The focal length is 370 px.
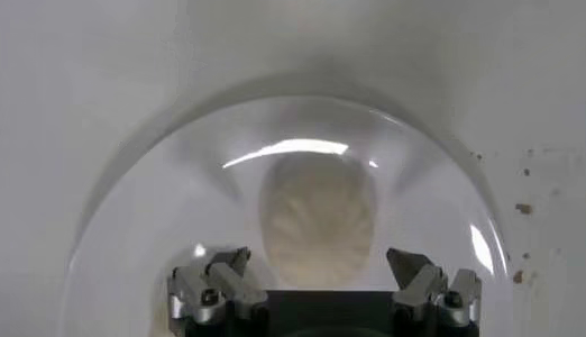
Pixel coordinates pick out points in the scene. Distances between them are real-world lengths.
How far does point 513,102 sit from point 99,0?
31.9cm

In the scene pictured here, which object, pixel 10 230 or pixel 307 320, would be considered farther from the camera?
pixel 10 230

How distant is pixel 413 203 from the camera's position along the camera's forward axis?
275mm

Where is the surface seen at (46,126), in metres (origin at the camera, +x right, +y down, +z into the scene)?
(-0.170, -0.029, 0.256)

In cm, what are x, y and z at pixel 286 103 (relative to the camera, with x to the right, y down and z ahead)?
(-0.4, -4.3, 24.6)

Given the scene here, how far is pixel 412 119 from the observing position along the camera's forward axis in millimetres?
281

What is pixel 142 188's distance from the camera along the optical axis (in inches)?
9.55

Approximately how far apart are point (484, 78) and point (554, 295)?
7.46 inches

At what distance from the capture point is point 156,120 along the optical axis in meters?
0.263

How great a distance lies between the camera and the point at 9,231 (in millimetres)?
256

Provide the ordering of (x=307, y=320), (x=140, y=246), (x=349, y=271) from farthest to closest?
(x=349, y=271) → (x=140, y=246) → (x=307, y=320)

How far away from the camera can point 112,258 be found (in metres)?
0.247

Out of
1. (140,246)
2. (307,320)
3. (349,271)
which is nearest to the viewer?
(307,320)

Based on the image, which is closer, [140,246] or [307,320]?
[307,320]

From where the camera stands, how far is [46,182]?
0.844ft

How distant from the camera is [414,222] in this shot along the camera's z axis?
0.278m

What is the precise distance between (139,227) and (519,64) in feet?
1.023

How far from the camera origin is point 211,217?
26.1cm

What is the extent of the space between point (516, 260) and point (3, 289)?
384 mm

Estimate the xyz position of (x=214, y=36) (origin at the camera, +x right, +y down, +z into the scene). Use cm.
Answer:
(-5.6, -9.5, 26.5)

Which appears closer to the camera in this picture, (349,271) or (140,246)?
(140,246)

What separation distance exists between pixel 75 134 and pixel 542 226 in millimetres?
365

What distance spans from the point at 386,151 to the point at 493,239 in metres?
0.113
